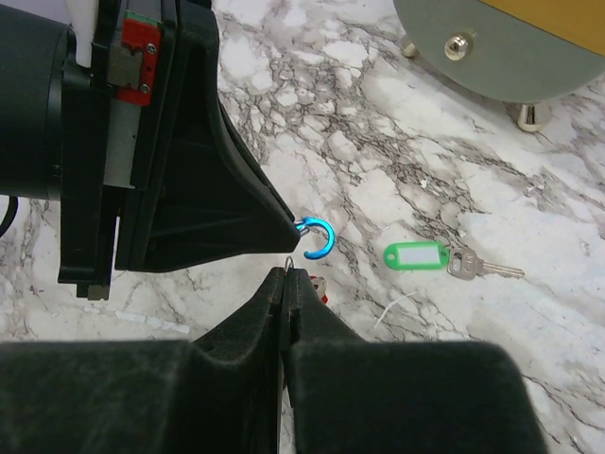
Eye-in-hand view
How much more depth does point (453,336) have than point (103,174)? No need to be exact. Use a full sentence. With point (103,174) set to zero depth, point (453,336) sits at 15 cm.
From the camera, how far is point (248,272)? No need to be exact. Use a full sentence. Point (248,272) lies at roughly 29 cm from the camera.
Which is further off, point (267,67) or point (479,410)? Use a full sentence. Looking at point (267,67) and point (479,410), the one further back is point (267,67).
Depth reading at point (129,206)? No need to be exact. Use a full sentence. Relative to the camera, point (129,206) sits at a depth of 13 cm.
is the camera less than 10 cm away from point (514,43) No.
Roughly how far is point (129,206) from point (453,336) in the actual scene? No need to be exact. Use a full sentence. From point (129,206) to point (453,336) it is 22 cm.
